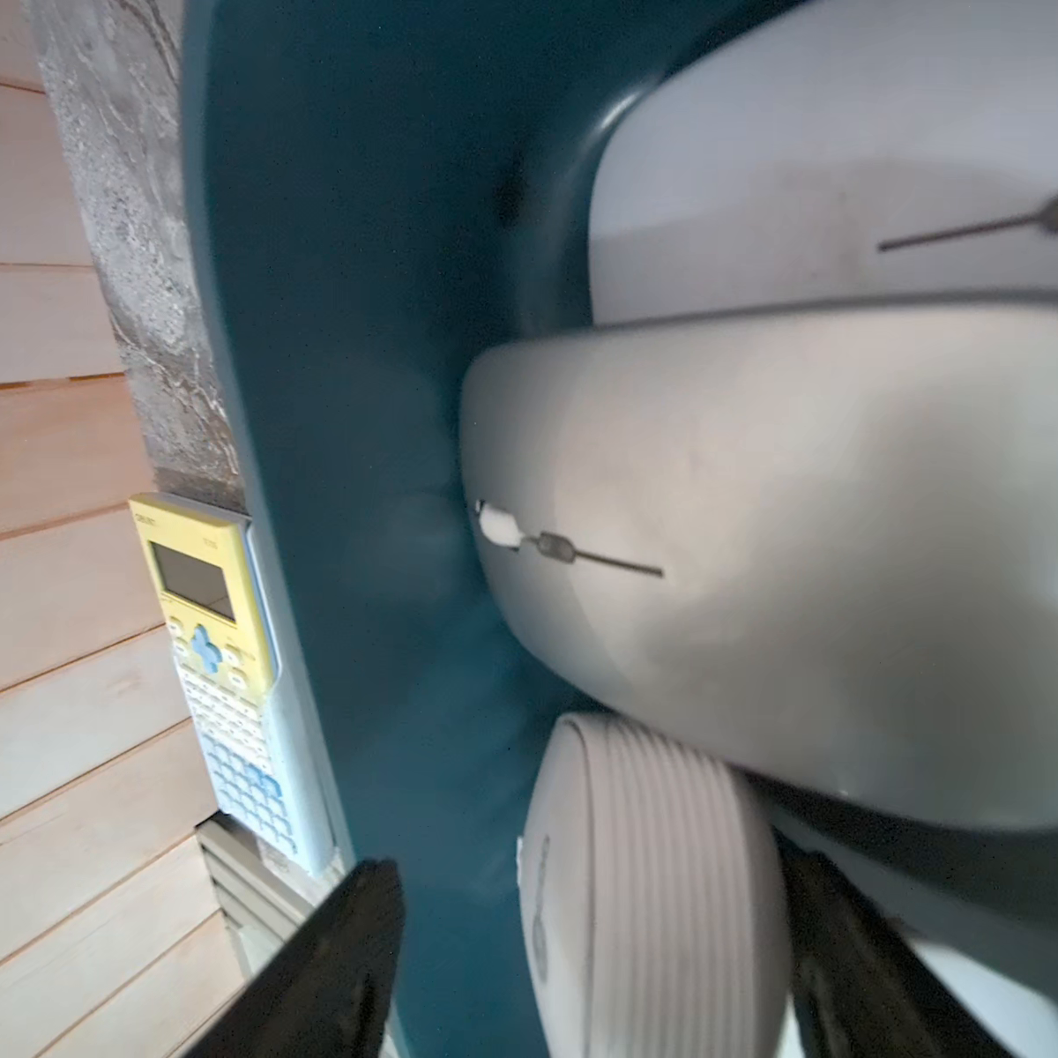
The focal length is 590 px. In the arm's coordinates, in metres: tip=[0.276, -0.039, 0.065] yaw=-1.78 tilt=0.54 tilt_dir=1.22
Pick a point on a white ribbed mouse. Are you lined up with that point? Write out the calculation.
White ribbed mouse: at (647, 880)
Where the gripper would land: (590, 877)
Gap right in the image ≈ 0.011 m
Gap up in the image ≈ 0.009 m
Image right, in the arm's axes = (cos(yaw), sin(yaw)) = (cos(-1.78), sin(-1.78)) = (-0.208, -0.978)
Image up, in the arm's axes = (-sin(yaw), cos(yaw)) = (0.978, -0.208)
Move = gap right × image right + gap up × image up = 0.011 × (-0.208, -0.978) + 0.009 × (0.978, -0.208) = (0.007, -0.013) m
Target = tip + move = (0.276, -0.039) + (0.007, -0.013) = (0.283, -0.052) m
Distance to move = √(0.007² + (-0.013)²) = 0.015 m
Lined up (within 0.02 m)? 0.015 < 0.02, so yes
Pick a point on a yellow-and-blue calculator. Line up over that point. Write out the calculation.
Yellow-and-blue calculator: at (218, 659)
Where the gripper would land: (590, 877)
Gap right in the image ≈ -0.207 m
Gap up in the image ≈ -0.055 m (as if seen from straight overhead; perspective puts the point's pixel above the landing spot)
Image right, in the arm's axes = (cos(yaw), sin(yaw)) = (cos(-1.78), sin(-1.78)) = (-0.208, -0.978)
Image up, in the arm's axes = (-sin(yaw), cos(yaw)) = (0.978, -0.208)
Move = gap right × image right + gap up × image up = -0.207 × (-0.208, -0.978) + (-0.055) × (0.978, -0.208) = (-0.011, 0.214) m
Target = tip + move = (0.276, -0.039) + (-0.011, 0.214) = (0.265, 0.175) m
Distance to move = √((-0.011)² + 0.214²) = 0.214 m
Lined up to begin with (within 0.02 m)? 0.214 ≥ 0.02, so no
